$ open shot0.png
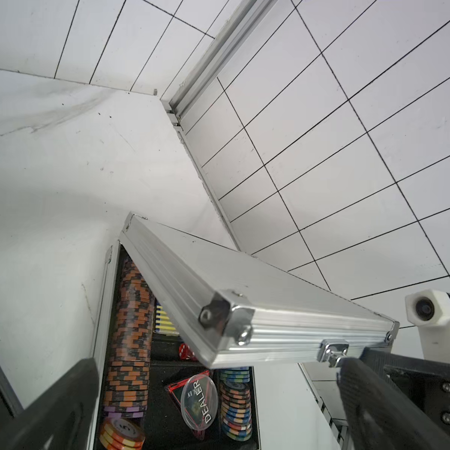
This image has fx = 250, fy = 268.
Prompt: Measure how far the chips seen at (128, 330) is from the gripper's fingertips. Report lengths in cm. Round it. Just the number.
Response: 16

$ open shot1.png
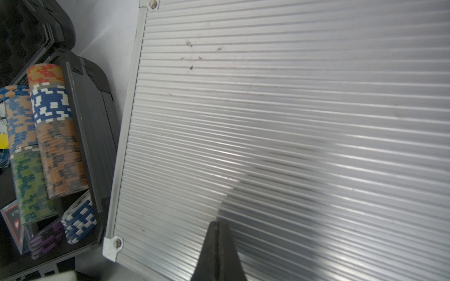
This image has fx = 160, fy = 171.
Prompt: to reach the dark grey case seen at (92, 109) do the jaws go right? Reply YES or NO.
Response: NO.

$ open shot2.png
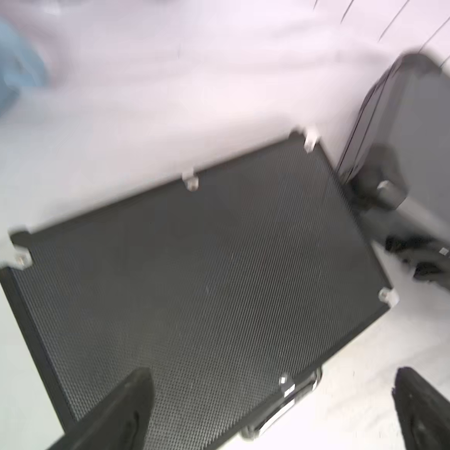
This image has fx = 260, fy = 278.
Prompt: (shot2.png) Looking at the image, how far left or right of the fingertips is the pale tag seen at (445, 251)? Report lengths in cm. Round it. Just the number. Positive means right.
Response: 20

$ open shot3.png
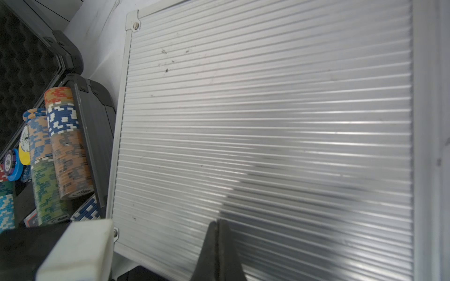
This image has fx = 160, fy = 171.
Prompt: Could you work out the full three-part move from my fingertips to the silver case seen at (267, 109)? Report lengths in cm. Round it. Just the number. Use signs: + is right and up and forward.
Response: 3, 6, 3

